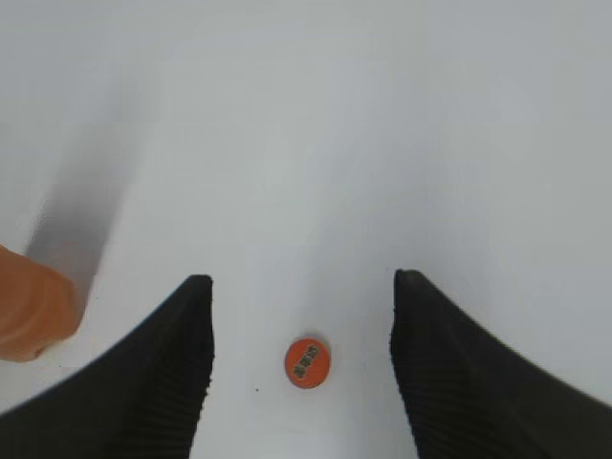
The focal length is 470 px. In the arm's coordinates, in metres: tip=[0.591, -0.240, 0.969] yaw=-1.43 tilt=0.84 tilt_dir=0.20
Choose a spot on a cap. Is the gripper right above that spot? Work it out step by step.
Cap: at (306, 361)
Spot straight below the gripper: (317, 373)
Error right in the picture ≈ -0.006 m
Error up in the picture ≈ 0.007 m
Picture right, in the arm's axes = (cos(yaw), sin(yaw)) = (cos(-1.43), sin(-1.43)) = (0.140, -0.990)
Picture up, in the arm's axes = (-sin(yaw), cos(yaw)) = (0.990, 0.140)
Move = error right × picture right + error up × picture up = -0.006 × (0.140, -0.990) + 0.007 × (0.990, 0.140) = (0.006, 0.007) m
New position = tip + move = (0.591, -0.240) + (0.006, 0.007) = (0.597, -0.233) m
Length of the move = √(0.006² + 0.007²) = 0.009 m
Lined up (within 0.02 m)? 0.009 < 0.02, so yes
